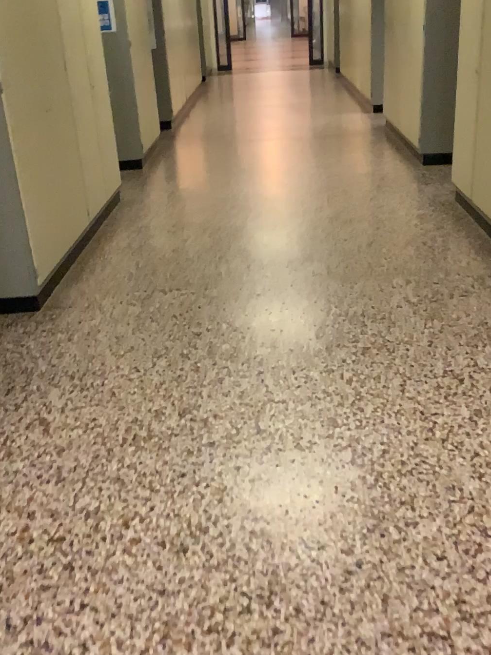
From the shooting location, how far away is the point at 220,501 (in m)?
2.50

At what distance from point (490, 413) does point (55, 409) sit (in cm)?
172

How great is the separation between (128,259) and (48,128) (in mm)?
909

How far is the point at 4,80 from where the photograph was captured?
3.93 meters

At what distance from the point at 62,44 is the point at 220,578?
151 inches

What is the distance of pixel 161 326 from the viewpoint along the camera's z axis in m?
3.91

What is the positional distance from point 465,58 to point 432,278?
155 centimetres

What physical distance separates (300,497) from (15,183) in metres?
2.33

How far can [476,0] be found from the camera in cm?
466

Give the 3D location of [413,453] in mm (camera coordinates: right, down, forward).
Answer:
(589, 441, 2679)

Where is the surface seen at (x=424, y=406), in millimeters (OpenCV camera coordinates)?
(696, 305, 2978)

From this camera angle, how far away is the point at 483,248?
467 cm

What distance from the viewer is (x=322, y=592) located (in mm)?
2069

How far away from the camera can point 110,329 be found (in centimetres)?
392

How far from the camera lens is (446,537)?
2247 millimetres

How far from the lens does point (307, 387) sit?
3193mm

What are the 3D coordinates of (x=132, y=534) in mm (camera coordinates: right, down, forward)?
(-349, 639, 2370)
